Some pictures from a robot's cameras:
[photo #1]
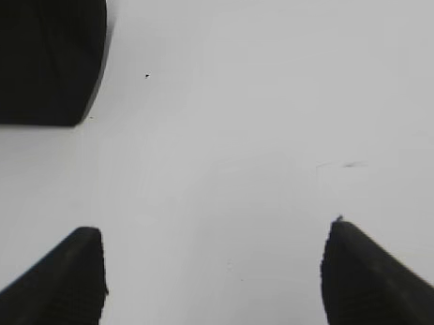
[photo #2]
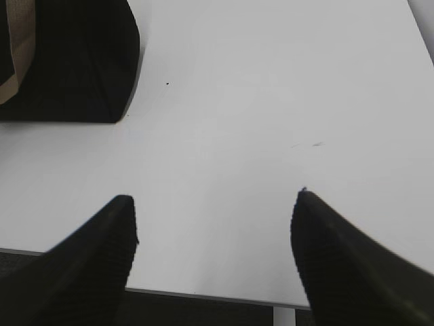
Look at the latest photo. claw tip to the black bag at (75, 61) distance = 31.2 cm
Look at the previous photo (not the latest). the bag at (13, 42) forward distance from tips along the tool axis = 27.4 cm
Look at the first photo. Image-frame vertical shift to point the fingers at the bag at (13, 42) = up
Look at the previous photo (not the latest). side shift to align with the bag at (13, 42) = left 15.3 cm
